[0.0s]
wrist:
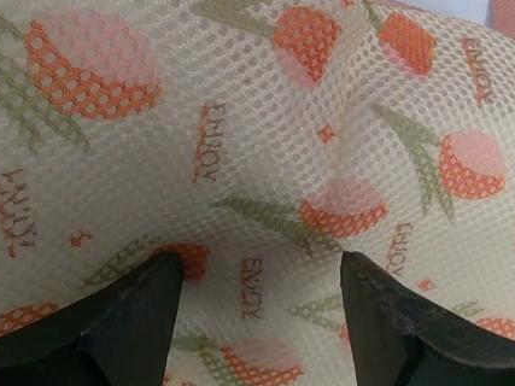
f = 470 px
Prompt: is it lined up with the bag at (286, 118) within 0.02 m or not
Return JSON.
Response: {"estimate": false}

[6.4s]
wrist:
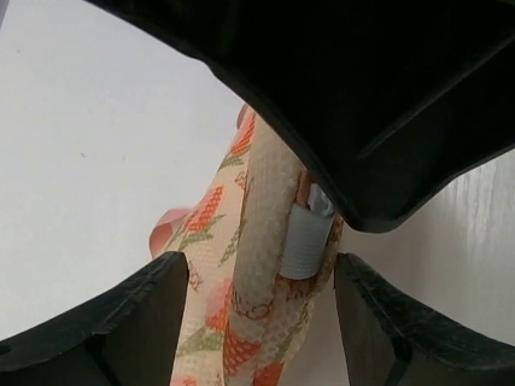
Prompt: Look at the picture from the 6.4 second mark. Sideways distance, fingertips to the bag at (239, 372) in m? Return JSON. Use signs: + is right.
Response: {"right_m": -0.007}

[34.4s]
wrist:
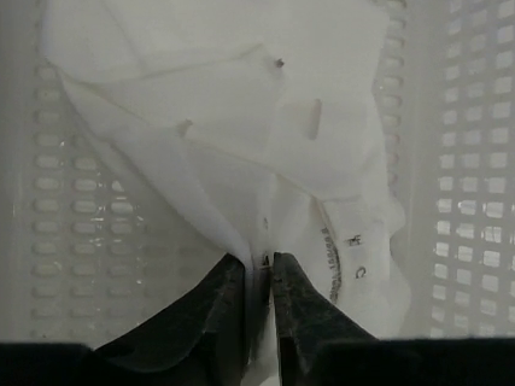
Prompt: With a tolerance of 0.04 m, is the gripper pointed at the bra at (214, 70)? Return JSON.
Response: {"estimate": true}

